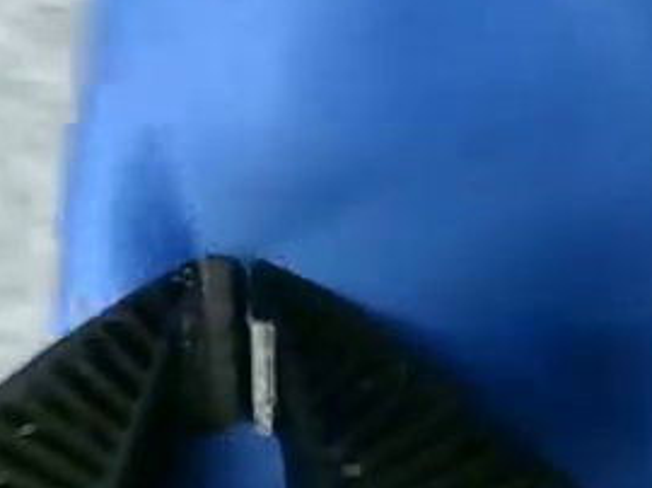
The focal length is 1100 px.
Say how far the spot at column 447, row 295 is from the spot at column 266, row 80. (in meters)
Estimated: 0.030 m.
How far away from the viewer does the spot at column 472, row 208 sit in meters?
0.112 m or so.
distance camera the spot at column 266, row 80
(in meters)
Depth: 0.105 m.
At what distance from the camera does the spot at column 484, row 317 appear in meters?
I'd say 0.116 m.
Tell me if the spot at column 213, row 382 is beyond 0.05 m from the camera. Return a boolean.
True
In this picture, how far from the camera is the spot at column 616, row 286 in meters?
That's 0.115 m.
